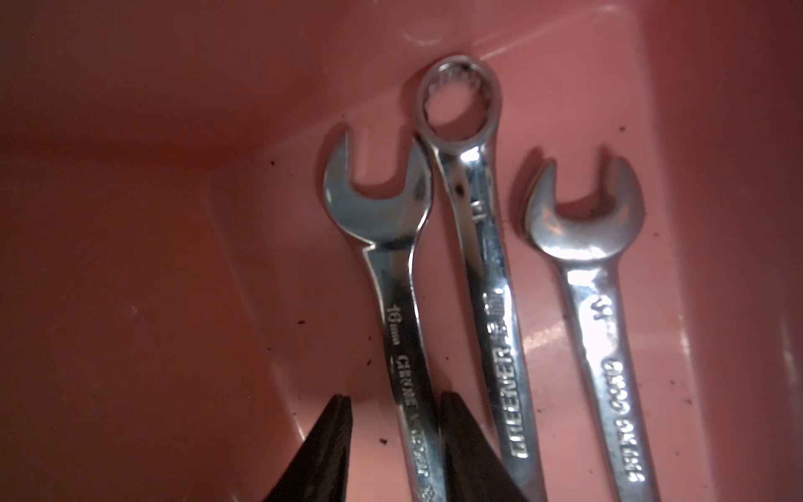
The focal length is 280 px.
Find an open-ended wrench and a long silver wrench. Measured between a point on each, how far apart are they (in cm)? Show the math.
Open-ended wrench: at (386, 224), depth ~ 8.3 cm
Long silver wrench: at (464, 159), depth ~ 7.6 cm
Offset in the image plane ~ 2.7 cm
Depth offset = 8.3 - 7.6 = 0.7 cm
Straight-line distance = sqrt(offset in the image plane**2 + depth offset**2) = sqrt(2.7**2 + 0.7**2) = 2.8 cm
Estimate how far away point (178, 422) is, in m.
0.072
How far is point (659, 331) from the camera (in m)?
0.083
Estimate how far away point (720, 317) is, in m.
0.073
